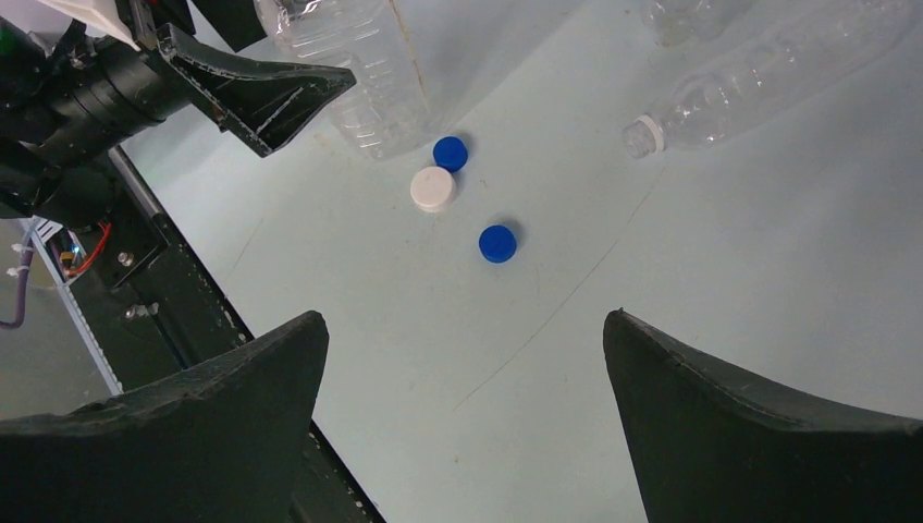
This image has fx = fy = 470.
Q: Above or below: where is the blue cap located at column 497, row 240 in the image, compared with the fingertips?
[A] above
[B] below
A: A
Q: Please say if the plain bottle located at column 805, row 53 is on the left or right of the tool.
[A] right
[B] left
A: A
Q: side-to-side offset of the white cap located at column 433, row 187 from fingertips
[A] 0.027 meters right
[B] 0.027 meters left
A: B
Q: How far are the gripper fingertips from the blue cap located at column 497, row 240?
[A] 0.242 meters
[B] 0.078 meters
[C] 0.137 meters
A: A
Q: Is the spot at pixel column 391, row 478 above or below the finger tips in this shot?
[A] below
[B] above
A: A
